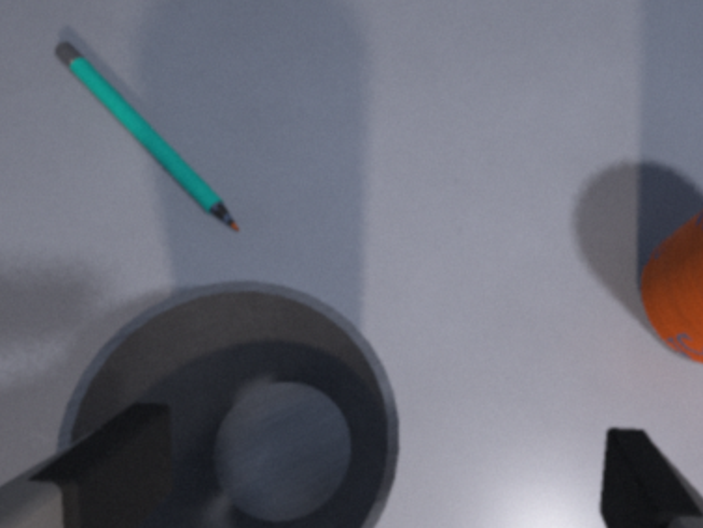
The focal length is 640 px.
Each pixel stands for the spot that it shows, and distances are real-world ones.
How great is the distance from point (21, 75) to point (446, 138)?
201 mm

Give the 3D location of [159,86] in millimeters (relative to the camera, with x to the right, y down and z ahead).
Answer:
(-90, -85, 324)

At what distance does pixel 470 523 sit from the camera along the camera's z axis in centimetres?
25.9

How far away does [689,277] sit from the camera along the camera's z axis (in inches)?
9.29

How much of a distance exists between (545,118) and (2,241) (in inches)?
10.05

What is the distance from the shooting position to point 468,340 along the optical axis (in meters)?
0.282

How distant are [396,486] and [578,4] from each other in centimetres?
26.6

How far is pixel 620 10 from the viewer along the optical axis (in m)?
0.334

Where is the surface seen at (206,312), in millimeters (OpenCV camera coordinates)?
(-41, 14, 194)

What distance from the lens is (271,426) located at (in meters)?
0.270

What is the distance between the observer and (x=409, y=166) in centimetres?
30.8

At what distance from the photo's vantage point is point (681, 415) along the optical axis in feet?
0.880

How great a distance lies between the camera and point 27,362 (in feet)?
0.939

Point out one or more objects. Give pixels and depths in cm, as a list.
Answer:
- pen (144, 133): 30.7 cm
- cup (247, 448): 26.8 cm
